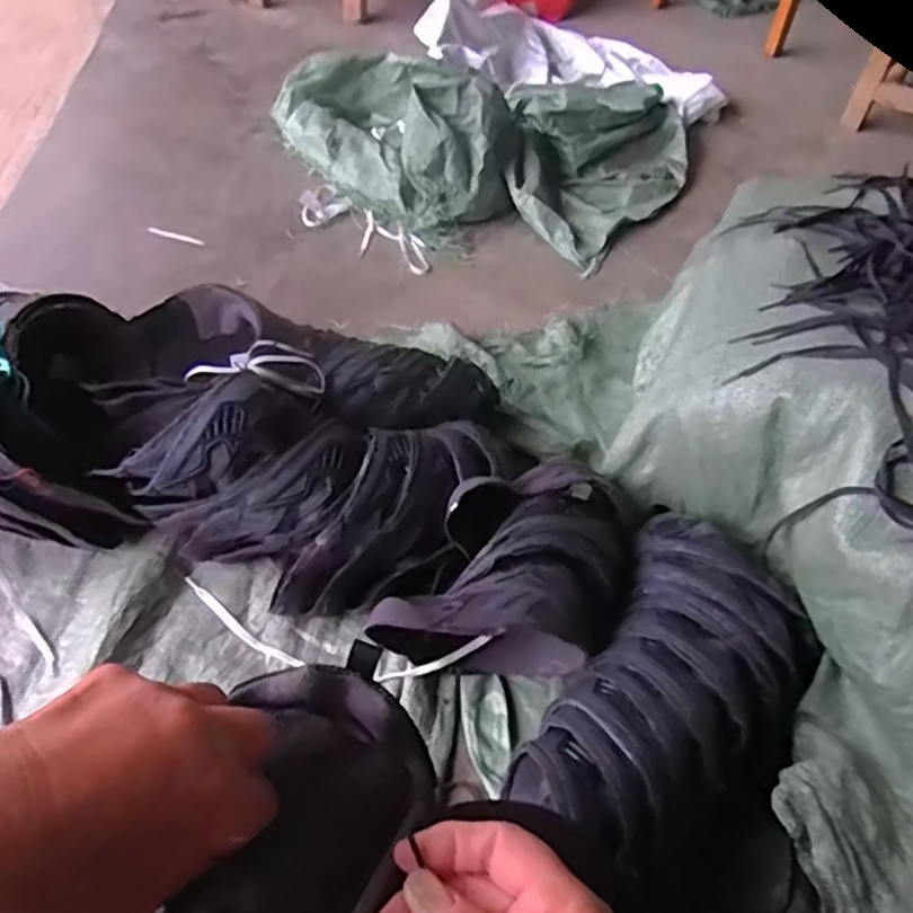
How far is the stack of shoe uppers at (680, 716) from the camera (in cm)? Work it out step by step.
Endpoints: (754, 556), (599, 840)
Real size ≈ 29.4 cm
Size in the image = √((754 − 599)² + (840 − 556)²) = 324 px
Focal length ≈ 750 px
Depth = focal length × real size / size in the image = 750 × 29.4 / 324 = 68.1 cm
